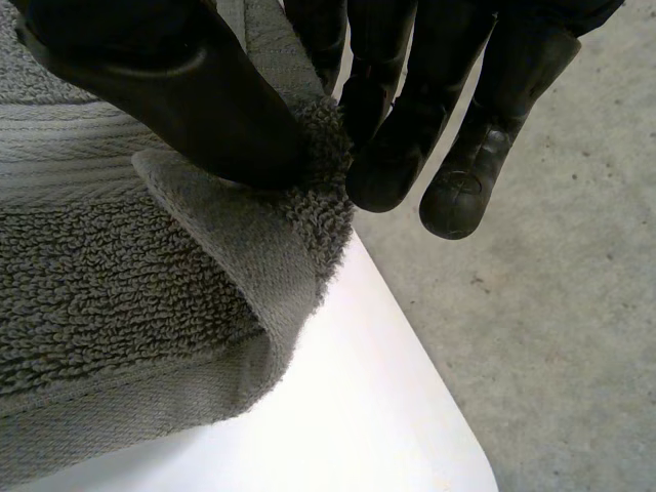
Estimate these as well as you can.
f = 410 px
### Need depth of the point at x=626, y=212 from the camera.
A: 26.6 centimetres
B: 44.5 centimetres
B

### distance camera the point at x=409, y=401
A: 27.6 centimetres
B: 41.2 centimetres
B

### What distance separates the point at x=571, y=200 from the camera?
A: 66.0 centimetres
B: 46.5 centimetres
B

### Would you say the point at x=576, y=419 sits under 90 centimetres away from the camera?
A: Yes
B: No
A

### Report the depth value at the point at x=596, y=347.
A: 27.5 centimetres
B: 46.9 centimetres
B

### please estimate depth for the point at x=614, y=72
A: 24.8 centimetres
B: 43.8 centimetres
B

### How far is the point at x=605, y=343 from me, looking through this camera?
A: 31.0 centimetres
B: 46.5 centimetres
B

### What's the as-the-crow-flies distance from the point at x=576, y=419 to the point at x=409, y=401?
A: 23.6 centimetres
B: 16.1 centimetres
C: 34.4 centimetres
D: 50.2 centimetres
A

